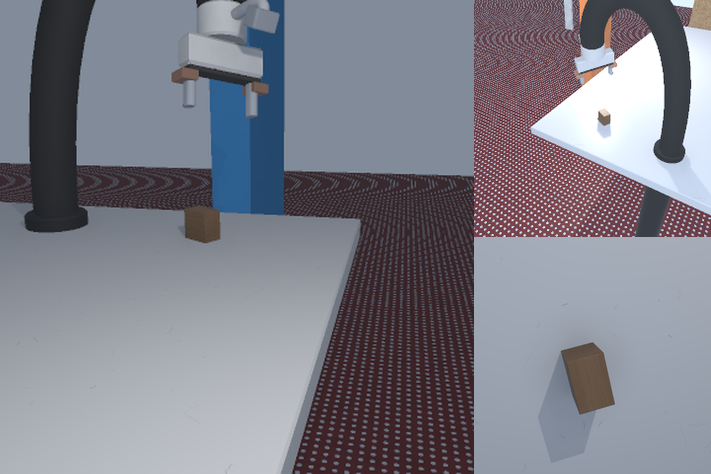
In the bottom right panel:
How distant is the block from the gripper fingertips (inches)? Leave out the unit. 5.0
